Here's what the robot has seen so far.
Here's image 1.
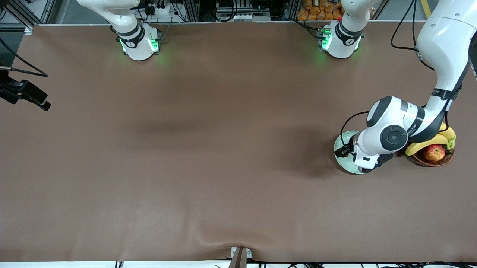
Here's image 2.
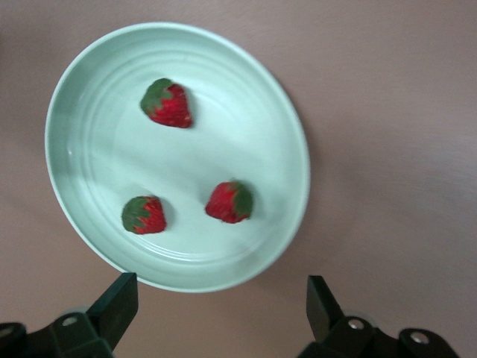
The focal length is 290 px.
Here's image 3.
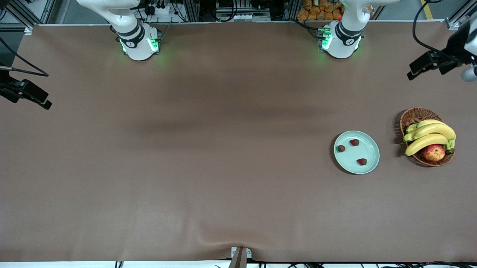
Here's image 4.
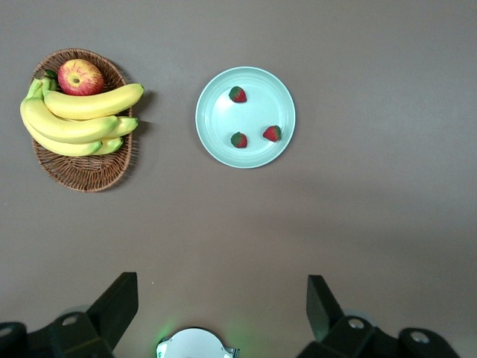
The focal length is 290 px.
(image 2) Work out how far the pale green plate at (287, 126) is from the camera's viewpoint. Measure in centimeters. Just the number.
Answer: 18.8
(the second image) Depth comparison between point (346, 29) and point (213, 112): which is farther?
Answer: point (213, 112)
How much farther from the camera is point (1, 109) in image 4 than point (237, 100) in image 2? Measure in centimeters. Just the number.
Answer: 39.5
